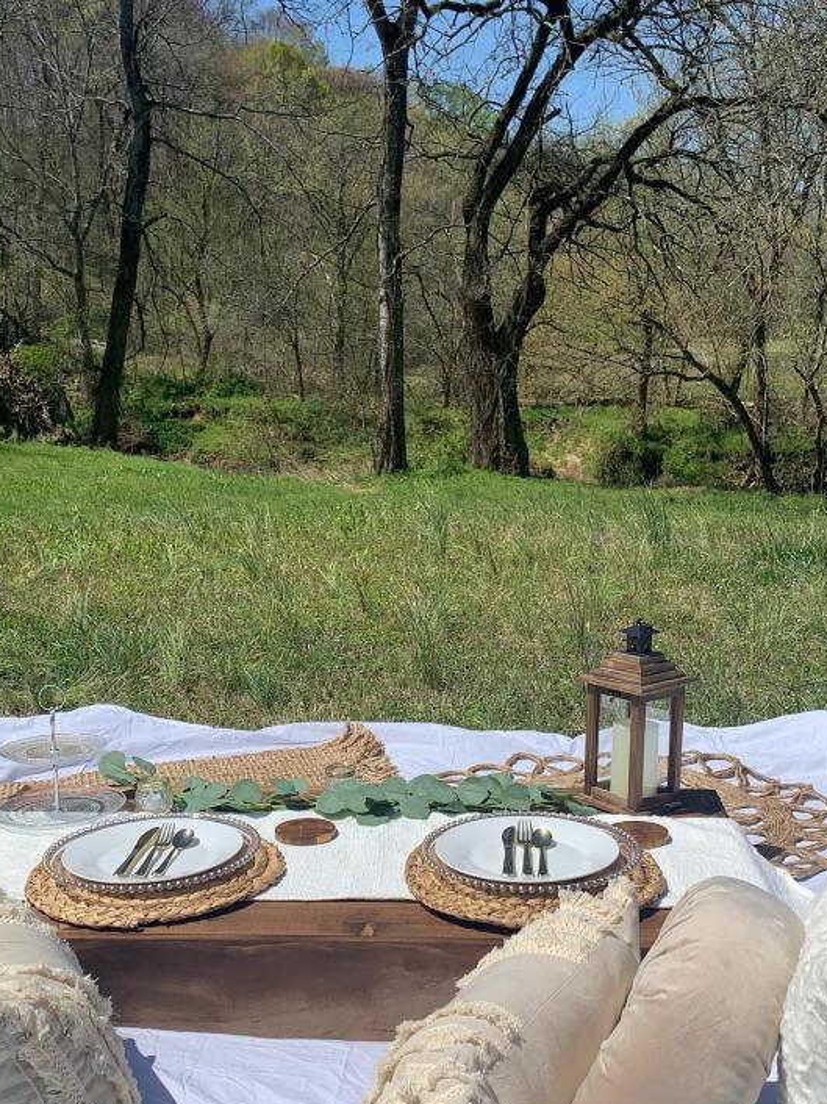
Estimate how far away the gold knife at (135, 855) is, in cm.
214.3
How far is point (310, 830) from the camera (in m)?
2.350
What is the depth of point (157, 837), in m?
2.162
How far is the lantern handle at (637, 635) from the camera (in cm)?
247.5
